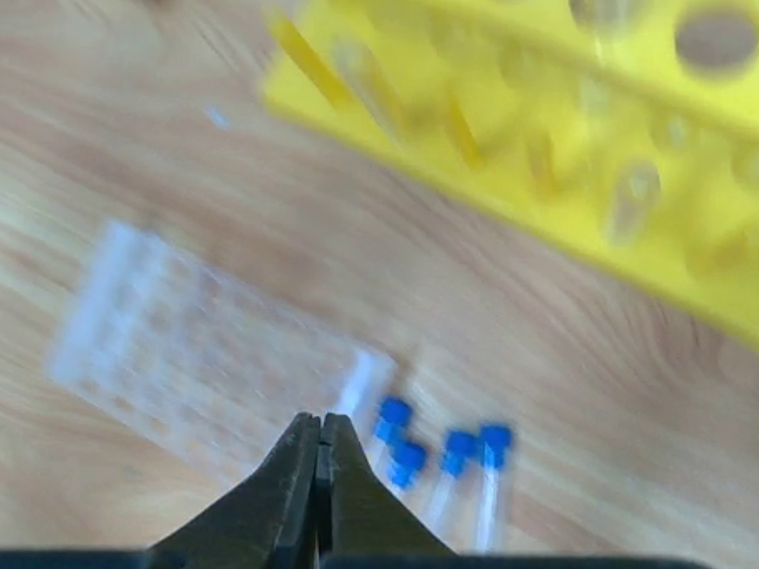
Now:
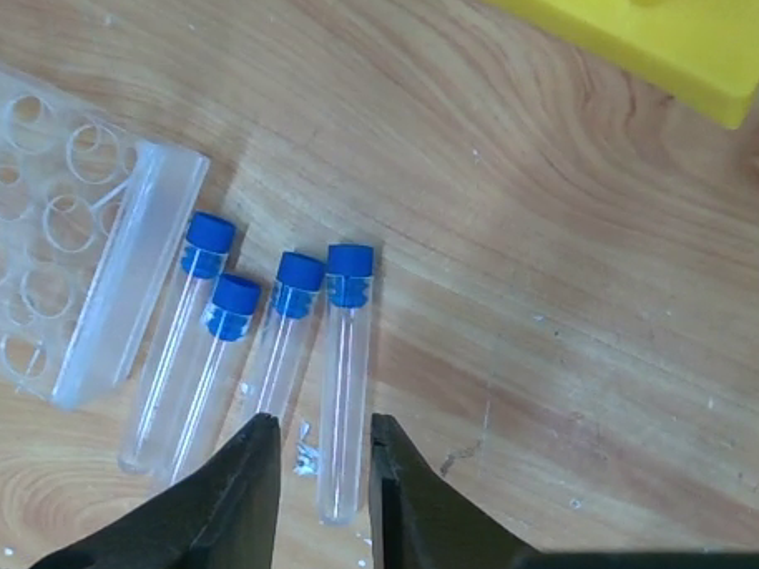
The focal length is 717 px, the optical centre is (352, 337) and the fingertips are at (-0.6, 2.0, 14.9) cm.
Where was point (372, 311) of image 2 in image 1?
[509, 474]
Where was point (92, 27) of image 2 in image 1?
[322, 270]
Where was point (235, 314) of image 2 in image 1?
[411, 470]
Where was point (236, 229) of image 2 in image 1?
[412, 410]
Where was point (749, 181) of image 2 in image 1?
out of view
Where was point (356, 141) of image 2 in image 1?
[499, 354]
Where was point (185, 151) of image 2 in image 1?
[380, 354]
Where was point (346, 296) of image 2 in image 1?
[490, 461]
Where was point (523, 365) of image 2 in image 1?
[620, 520]
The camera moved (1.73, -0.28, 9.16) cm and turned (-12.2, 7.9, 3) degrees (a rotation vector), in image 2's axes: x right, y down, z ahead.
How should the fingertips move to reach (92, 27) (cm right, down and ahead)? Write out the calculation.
Same point in image 1: (322, 270)
Lens distortion: small
With the camera's turn undone = (322, 270) rotated by (12.2, -7.9, -3) degrees = (210, 112)
Shift in x = 210 - 92 = 118 px
Pixels from centre = 210 - 352 = -142 px
Depth = (focal length * move right - pixels from centre * move ahead) / shift = (717 * 1.73 - (-142) * 9.16) / 118 = (1240.41 - (-1300.72)) / 118 = 2541.13 / 118 = 21.5 cm
Right of the camera = (x - centre x) * depth / focal length = (92 - 352) * 21.5 / 717 = -7.8 cm
Down from the camera = (y - centre y) * depth / focal length = (27 - 337) * 21.5 / 717 = -9.3 cm
Offset = (right, down, depth) - fingertips = (-7.8, -9.3, 21.5) - (-0.6, 2.0, 14.9) = (-7.2, -11.3, 6.6) cm
Between the fingers? no
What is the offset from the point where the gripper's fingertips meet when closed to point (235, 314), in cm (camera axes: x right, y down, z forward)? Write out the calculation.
Same point in image 1: (411, 470)
Lens distortion: small
With the camera's turn undone = (411, 470) rotated by (12.2, -7.9, -3) degrees = (314, 315)
Shift in x = 314 - 235 = 79 px
Pixels from centre = 314 - 352 = -38 px
Depth = (focal length * move right - pixels from centre * move ahead) / shift = (717 * 1.73 - (-38) * 9.16) / 79 = (1240.41 - (-348.08)) / 79 = 1588.49 / 79 = 20.1 cm
Right of the camera = (x - centre x) * depth / focal length = (235 - 352) * 20.1 / 717 = -3.3 cm
Down from the camera = (y - centre y) * depth / focal length = (314 - 337) * 20.1 / 717 = -0.6 cm
Offset = (right, down, depth) - fingertips = (-3.3, -0.6, 20.1) - (-0.6, 2.0, 14.9) = (-2.7, -2.6, 5.2) cm
Between the fingers? no
